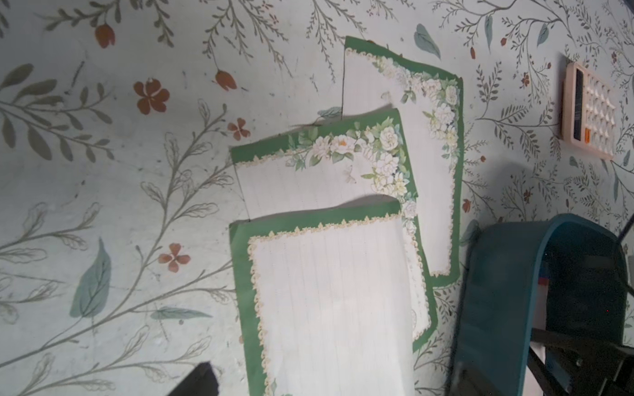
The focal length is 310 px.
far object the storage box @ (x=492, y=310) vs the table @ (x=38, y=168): the storage box
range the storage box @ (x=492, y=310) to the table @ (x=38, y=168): 28.8 centimetres
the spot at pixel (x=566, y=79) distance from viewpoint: 32.5 centimetres
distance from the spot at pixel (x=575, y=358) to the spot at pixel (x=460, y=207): 14.2 centimetres
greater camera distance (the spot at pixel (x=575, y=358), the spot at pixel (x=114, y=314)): the spot at pixel (x=575, y=358)
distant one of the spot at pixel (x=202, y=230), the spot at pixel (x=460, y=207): the spot at pixel (x=460, y=207)
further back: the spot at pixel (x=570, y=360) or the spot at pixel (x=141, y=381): the spot at pixel (x=570, y=360)
